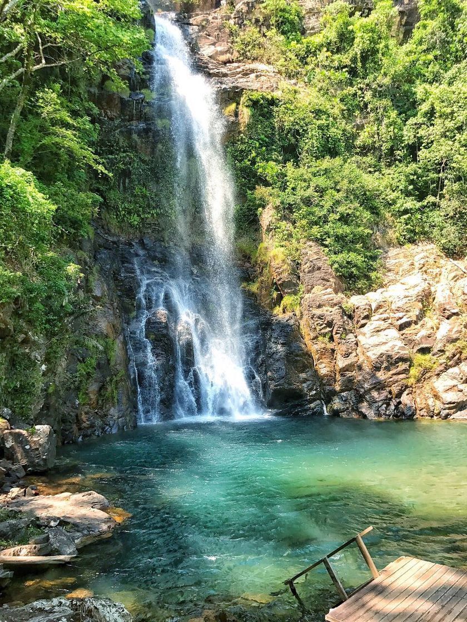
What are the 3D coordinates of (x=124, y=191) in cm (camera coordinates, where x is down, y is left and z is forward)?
(-677, 617, 2397)

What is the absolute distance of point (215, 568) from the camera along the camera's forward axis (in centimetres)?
656

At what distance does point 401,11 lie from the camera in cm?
3109

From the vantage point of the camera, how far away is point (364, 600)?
4.56 meters

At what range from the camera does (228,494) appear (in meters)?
9.62

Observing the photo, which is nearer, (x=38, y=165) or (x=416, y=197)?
(x=38, y=165)

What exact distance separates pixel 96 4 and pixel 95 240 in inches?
385

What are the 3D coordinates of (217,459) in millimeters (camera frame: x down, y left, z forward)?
(4265, 470, 12164)

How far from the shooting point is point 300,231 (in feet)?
74.7

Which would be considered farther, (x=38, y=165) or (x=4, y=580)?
(x=38, y=165)

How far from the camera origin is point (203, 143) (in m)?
26.9

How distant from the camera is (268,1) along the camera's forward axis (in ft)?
103

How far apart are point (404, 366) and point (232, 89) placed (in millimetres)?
20476

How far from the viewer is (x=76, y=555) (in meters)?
6.76

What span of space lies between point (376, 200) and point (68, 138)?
56.7 ft

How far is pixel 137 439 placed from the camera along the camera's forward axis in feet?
48.3

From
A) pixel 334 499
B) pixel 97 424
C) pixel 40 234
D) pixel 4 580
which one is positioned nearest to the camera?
pixel 4 580

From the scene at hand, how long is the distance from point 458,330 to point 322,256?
7260 mm

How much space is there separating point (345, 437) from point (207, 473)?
5862 mm

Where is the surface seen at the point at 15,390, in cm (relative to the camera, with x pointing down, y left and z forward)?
(218, 595, 1160)

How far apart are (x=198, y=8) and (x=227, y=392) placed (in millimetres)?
31658

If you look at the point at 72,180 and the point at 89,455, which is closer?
the point at 89,455

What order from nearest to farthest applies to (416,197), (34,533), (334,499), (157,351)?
(34,533) < (334,499) < (157,351) < (416,197)
